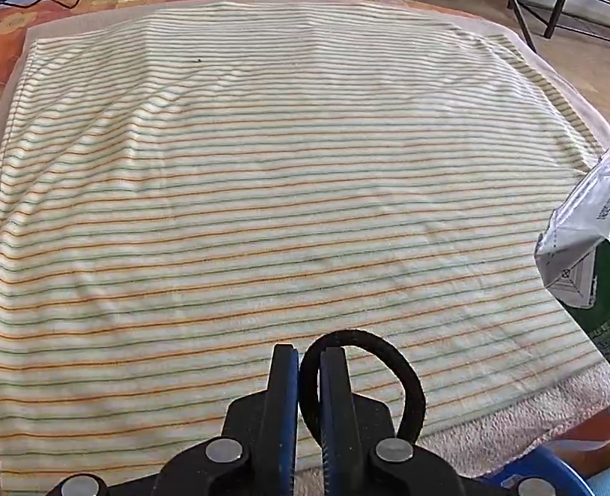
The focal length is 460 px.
the surface at (x=385, y=102) distance from lens:
38.6 cm
estimated depth of the surface at (x=277, y=33):
45.0 cm
less depth (the surface at (x=105, y=186) vs the surface at (x=126, y=346)):
the surface at (x=126, y=346)
3D distance between the surface at (x=385, y=102) and the surface at (x=277, y=33):
15.5 cm
camera range to the surface at (x=58, y=306):
22.2 cm
camera-to-surface at (x=84, y=256) distance:
24.4 cm
